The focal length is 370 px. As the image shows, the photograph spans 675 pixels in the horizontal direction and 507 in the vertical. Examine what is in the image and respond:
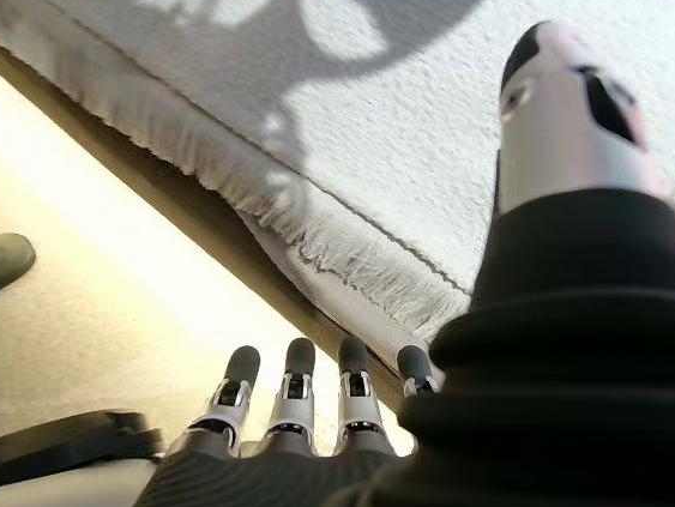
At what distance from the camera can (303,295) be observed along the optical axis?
13.24 inches

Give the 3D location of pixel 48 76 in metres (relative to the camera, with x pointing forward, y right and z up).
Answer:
(0.370, -0.294, 0.181)

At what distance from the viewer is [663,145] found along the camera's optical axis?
0.241 metres

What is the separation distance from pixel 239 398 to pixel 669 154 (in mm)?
293

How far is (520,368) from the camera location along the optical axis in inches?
1.99

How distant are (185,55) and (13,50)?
0.778ft

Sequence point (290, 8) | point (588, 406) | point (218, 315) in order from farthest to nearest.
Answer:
point (218, 315) > point (290, 8) > point (588, 406)

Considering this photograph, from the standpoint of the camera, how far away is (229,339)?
47.4 cm

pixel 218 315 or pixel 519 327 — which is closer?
pixel 519 327

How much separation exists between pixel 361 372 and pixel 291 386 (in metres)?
0.026

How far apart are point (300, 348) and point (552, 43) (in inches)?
4.88

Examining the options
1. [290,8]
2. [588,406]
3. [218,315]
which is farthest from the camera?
[218,315]

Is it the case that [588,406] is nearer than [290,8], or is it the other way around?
[588,406]

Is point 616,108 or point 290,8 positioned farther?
point 290,8

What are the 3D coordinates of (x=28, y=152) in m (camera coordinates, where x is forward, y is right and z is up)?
(0.489, -0.417, 0.136)

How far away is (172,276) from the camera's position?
18.90 inches

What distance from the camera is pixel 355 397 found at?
0.391 ft

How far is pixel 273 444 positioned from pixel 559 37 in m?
0.111

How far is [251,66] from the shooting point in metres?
0.295

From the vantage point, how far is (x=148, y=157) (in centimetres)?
36.2

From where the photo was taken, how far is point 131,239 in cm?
48.1

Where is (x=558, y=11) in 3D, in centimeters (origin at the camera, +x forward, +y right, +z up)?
(26.1, 15.2, 16.7)

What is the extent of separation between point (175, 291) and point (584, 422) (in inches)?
19.59
